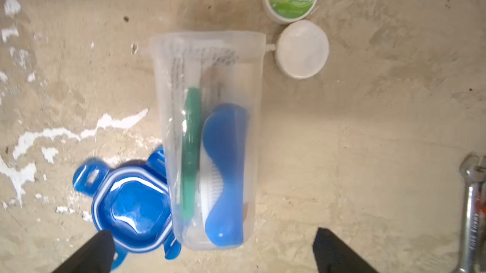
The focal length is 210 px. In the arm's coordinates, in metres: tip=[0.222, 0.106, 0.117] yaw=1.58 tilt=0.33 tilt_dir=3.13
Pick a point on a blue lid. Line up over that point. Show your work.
Blue lid: pixel (129, 191)
Where the gripper would land: (214, 196)
Offset right in the image ≈ -0.084 m
Offset up in the image ≈ -0.027 m (measured parallel to the ground, though from here the point appears above the landing spot)
Image right, in the arm's axes = (cos(yaw), sin(yaw)) = (cos(1.58), sin(1.58)) = (-0.009, 1.000)
Image up, in the arm's axes = (-sin(yaw), cos(yaw)) = (-1.000, -0.009)
Move = offset right · image right + offset up · image up = -0.084 · (-0.009, 1.000) + (-0.027) · (-1.000, -0.009) = (0.028, -0.084) m
Target = tip + move = (0.222, 0.106) + (0.028, -0.084) = (0.250, 0.022) m
Length of the move = √(0.028² + (-0.084)²) = 0.089 m
Lined up already (within 0.02 m)? 0.089 ≥ 0.02, so no
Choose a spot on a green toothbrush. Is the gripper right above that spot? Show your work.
Green toothbrush: pixel (188, 177)
Where the gripper would land: (214, 196)
Offset right in the image ≈ -0.017 m
Offset up in the image ≈ 0.012 m
Image right, in the arm's axes = (cos(yaw), sin(yaw)) = (cos(1.58), sin(1.58)) = (-0.009, 1.000)
Image up, in the arm's axes = (-sin(yaw), cos(yaw)) = (-1.000, -0.009)
Move = offset right · image right + offset up · image up = -0.017 · (-0.009, 1.000) + 0.012 · (-1.000, -0.009) = (-0.012, -0.017) m
Target = tip + move = (0.222, 0.106) + (-0.012, -0.017) = (0.210, 0.089) m
Length of the move = √((-0.012)² + (-0.017)²) = 0.021 m
Lined up (within 0.02 m)? 0.021 ≥ 0.02, so no
